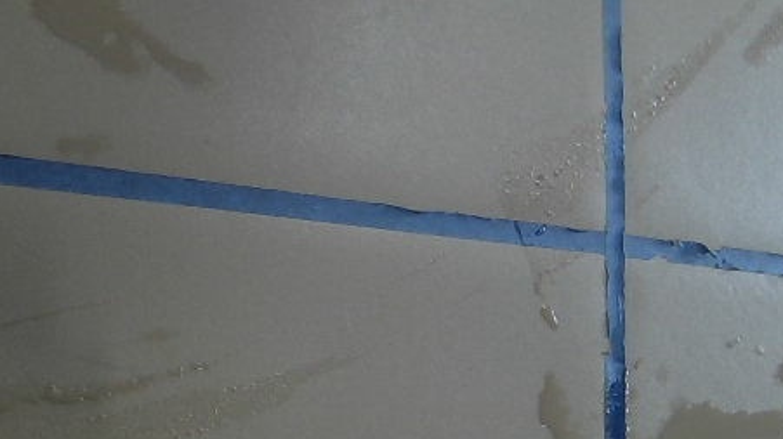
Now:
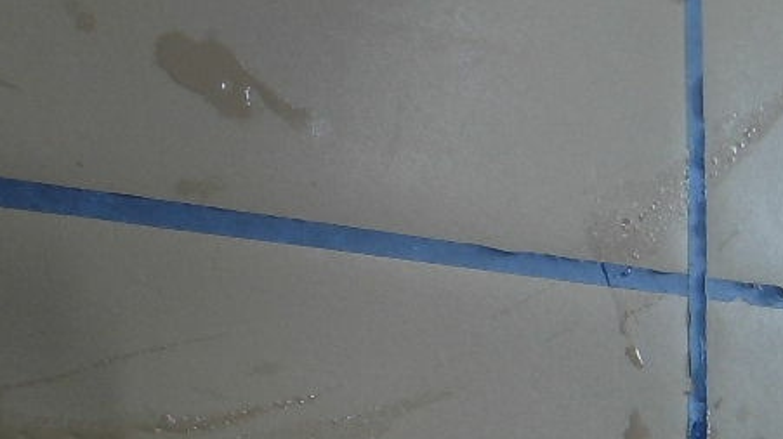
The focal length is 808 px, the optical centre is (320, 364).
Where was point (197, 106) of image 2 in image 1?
[78, 60]
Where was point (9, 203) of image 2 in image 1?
out of view
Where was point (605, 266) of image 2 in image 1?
[518, 224]
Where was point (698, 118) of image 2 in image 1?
[616, 71]
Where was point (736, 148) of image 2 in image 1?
[656, 101]
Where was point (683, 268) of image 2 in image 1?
[600, 225]
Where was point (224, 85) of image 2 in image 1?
[108, 38]
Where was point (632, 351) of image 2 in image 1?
[547, 311]
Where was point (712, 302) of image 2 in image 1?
[631, 260]
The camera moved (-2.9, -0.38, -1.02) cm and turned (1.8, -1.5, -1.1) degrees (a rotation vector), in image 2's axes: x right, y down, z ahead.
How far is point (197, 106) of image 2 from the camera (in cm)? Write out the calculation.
Match in image 1: (78, 60)
Lens distortion: small
Corrected for the turn = (78, 60) rotated by (-1.8, 1.5, 1.1) degrees = (109, 86)
Parallax in x = 109 − 197 = -88 px
Pixels from centre = 109 − 320 = -211 px
Depth = (focal length × move right − pixels from centre × move ahead) ÷ parallax = (808 × (-2.9) − (-211) × (-1.02)) ÷ (-88) = (-2343.2 − 215.22) ÷ (-88) = -2558.42 ÷ (-88) = 29.1 cm
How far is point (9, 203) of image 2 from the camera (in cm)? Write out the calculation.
Match in image 1: out of view, so can't triangulate
Depth ≈ 26.9 cm
